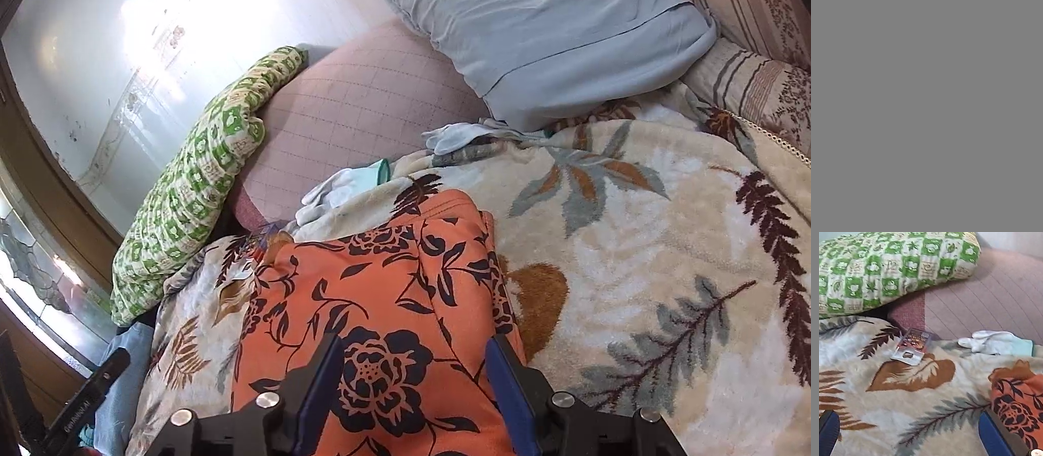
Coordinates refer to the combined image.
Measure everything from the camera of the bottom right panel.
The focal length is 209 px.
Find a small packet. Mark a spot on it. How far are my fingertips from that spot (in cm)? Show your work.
Where the fingertips would meet: pixel (907, 411), depth ≈ 13.1 cm
Small packet: pixel (913, 347), depth ≈ 42.6 cm
Ahead = object depth - fingertip depth = 42.6 - 13.1 = 29.5 cm
Right of the fingertips ≈ 1.2 cm
Down from the fingertips ≈ -5.4 cm
Straight-line distance = √(ahead² + right² + down²) = √(29.5² + 1.2² + (-5.4)²) = 30.0 cm
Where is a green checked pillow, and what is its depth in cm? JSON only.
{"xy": [853, 276], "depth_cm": 38.4}
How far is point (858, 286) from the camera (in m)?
0.390
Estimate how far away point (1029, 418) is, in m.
0.208
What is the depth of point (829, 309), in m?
0.418
